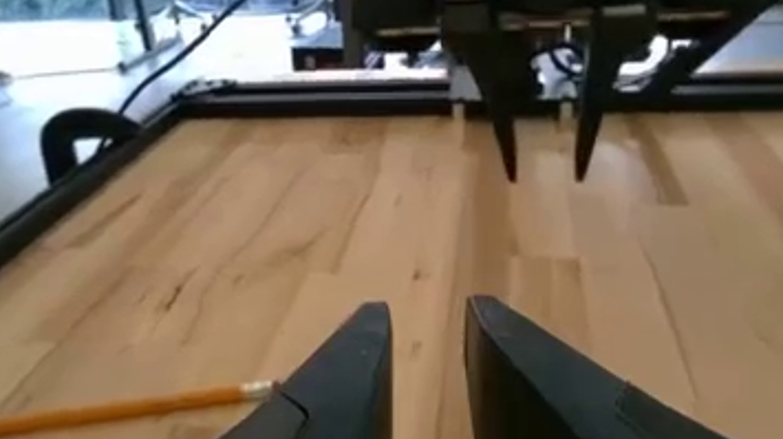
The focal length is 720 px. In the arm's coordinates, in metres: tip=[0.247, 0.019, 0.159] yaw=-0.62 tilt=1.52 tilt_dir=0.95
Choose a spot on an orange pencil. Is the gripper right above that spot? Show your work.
Orange pencil: pixel (73, 418)
Where the gripper would land: below the picture
Offset right in the picture ≈ -0.162 m
Offset up in the picture ≈ 0.192 m
Picture right, in the arm's axes = (cos(yaw), sin(yaw)) = (cos(-0.62), sin(-0.62)) = (0.814, -0.581)
Picture up, in the arm's axes = (-sin(yaw), cos(yaw)) = (0.581, 0.814)
Move = offset right × picture right + offset up × picture up = -0.162 × (0.814, -0.581) + 0.192 × (0.581, 0.814) = (-0.020, 0.250) m
Target = tip + move = (0.247, 0.019) + (-0.020, 0.250) = (0.227, 0.269) m
Distance to move = √((-0.020)² + 0.250²) = 0.251 m
Lined up (within 0.02 m)? 0.251 ≥ 0.02, so no
